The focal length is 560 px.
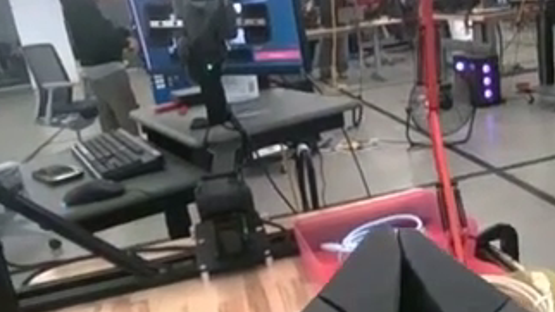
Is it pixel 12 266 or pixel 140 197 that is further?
pixel 140 197

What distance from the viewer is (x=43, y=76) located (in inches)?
180.41

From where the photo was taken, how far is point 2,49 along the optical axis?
5.176m

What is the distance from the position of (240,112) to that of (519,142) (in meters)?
3.066

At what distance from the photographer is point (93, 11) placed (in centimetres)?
409.6

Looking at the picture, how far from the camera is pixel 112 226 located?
46.29 inches

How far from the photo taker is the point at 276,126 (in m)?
1.334

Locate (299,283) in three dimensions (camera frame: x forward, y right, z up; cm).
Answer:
(87.2, 3.6, -19.8)

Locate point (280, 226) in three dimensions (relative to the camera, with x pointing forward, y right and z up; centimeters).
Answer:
(102.5, 0.8, -12.8)

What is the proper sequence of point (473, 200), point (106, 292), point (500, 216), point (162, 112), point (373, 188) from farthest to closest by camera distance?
point (373, 188) > point (473, 200) > point (500, 216) > point (162, 112) > point (106, 292)

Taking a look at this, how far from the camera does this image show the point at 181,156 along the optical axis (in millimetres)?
1386

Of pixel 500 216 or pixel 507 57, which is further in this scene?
pixel 507 57

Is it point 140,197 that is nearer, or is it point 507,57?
point 140,197

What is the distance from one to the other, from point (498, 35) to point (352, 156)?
2288 mm

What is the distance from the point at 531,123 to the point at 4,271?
4.248m

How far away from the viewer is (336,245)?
88.1 centimetres

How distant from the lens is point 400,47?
5967mm

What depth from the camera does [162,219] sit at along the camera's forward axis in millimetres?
1284

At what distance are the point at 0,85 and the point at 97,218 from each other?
182.15 inches

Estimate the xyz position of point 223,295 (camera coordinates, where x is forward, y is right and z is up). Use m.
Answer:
(0.879, -0.080, -0.215)

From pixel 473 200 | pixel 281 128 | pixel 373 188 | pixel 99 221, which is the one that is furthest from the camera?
pixel 373 188

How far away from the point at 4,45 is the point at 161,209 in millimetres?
4610

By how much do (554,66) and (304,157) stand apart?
13.034 feet
